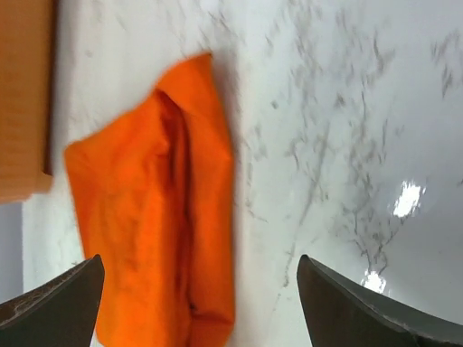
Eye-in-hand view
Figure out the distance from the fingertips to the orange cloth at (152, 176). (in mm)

It's 93 mm.

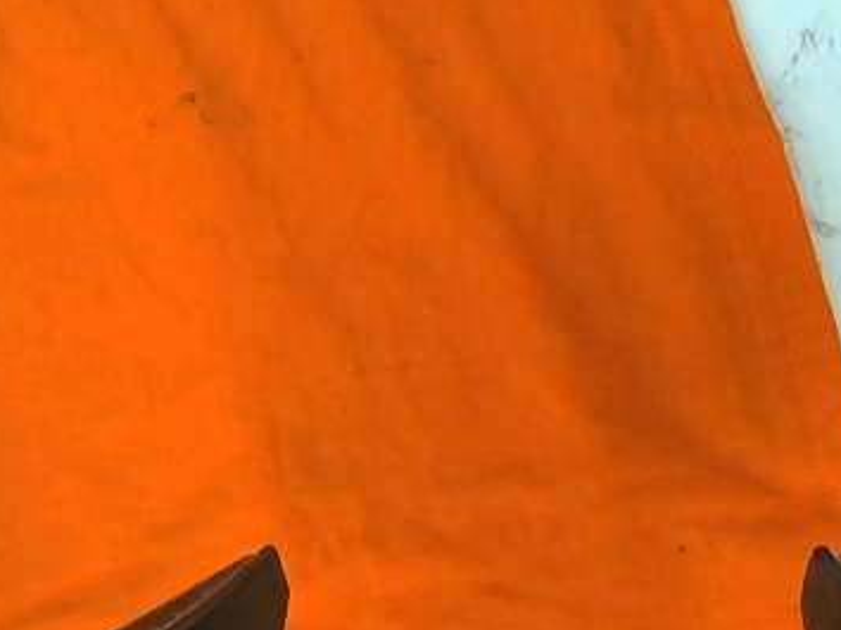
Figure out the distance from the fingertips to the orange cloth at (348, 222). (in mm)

It's 151 mm.

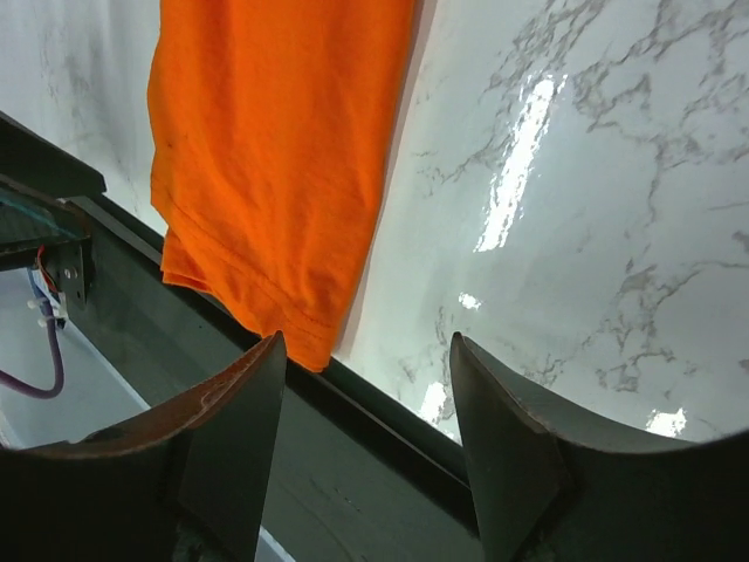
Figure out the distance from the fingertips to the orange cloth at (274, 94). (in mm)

It's 116 mm.

